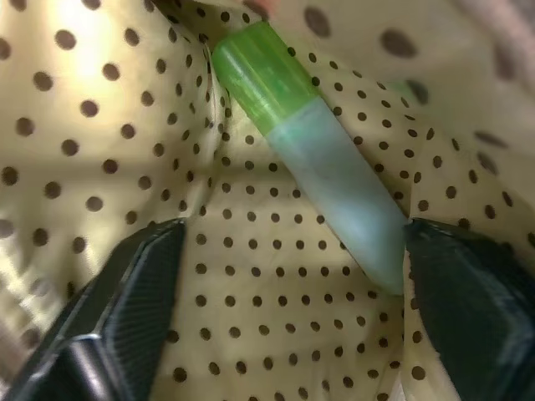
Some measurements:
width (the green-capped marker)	23 mm
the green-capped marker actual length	96 mm
